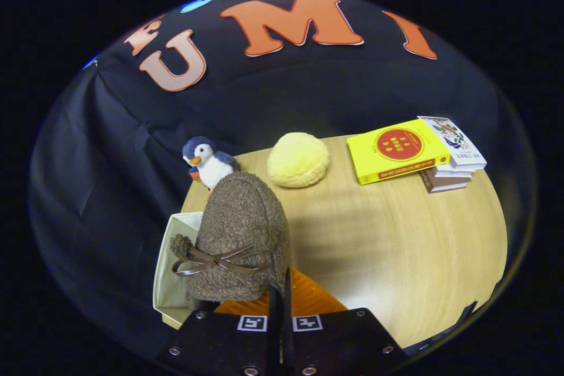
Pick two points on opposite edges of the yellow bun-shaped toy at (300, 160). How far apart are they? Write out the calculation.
Actual span: about 16.2 cm
Edges: (267, 160), (328, 160)
Span in pixels = 328 - 267 = 61 px
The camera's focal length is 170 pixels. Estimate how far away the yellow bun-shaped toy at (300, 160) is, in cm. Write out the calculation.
Depth = focal length * actual span / span in pixels = 170 * 16.2 / 61 = 45.1 cm
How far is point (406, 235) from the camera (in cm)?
32.1
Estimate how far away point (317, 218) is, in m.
0.433
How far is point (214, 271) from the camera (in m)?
0.108
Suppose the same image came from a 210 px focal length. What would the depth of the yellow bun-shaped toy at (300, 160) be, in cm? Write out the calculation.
Depth = focal length * actual span / span in pixels = 210 * 16.2 / 61 = 55.8 cm
